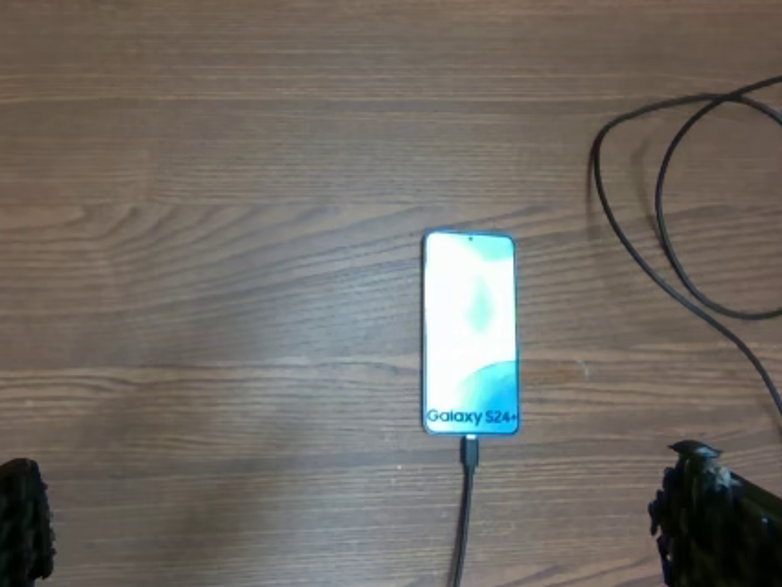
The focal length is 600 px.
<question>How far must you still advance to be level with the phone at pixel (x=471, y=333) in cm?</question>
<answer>Approx. 32.9 cm</answer>
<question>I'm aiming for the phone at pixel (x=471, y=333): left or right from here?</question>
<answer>Right</answer>
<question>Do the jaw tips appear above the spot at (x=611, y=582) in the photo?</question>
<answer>Yes</answer>
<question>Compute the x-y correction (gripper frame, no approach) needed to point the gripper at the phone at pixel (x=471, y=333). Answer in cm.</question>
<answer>10.5 cm right; 16.9 cm down</answer>
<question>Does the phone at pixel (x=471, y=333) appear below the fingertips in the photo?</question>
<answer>No</answer>
